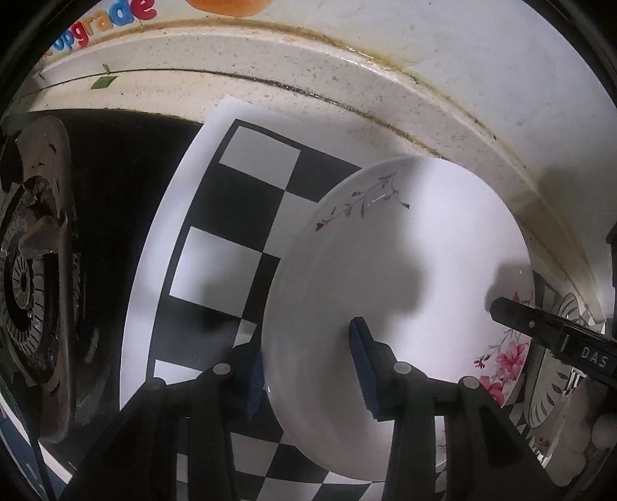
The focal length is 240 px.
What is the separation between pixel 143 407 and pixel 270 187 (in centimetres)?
13.6

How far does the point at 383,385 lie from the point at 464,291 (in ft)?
0.407

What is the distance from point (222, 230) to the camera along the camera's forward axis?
13.4 centimetres

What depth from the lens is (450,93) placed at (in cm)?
12.7

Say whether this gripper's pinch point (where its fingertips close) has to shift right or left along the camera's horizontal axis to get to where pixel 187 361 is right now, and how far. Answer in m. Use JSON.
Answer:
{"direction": "left", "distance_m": 0.075}

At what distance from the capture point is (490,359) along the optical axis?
0.147 m

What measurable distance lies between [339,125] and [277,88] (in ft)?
0.198

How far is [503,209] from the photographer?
0.131 meters

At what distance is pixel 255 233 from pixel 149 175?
0.276ft

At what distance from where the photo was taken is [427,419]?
0.170ft

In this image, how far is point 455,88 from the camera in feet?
0.394

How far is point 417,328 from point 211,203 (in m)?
0.157

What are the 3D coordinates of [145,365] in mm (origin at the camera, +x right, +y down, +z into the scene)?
(-107, 67, 113)

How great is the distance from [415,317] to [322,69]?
0.629 ft

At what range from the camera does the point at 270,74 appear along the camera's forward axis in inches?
5.76

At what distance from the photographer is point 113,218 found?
0.112 metres

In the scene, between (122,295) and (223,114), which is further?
(223,114)

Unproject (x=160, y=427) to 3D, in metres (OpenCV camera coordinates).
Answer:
(-0.046, 0.051, 0.047)

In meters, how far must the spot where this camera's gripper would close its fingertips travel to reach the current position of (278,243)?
0.051

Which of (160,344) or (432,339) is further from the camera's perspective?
(432,339)

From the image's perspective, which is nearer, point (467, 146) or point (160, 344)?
point (160, 344)

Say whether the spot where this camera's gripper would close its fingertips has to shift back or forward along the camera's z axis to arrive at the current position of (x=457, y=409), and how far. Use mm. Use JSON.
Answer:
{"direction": "back", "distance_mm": 72}

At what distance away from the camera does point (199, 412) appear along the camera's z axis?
0.054m

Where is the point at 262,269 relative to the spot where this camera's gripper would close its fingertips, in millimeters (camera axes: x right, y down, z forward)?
(-29, -30, 8)

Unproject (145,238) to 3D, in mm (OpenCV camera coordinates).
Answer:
(-102, -14, 119)
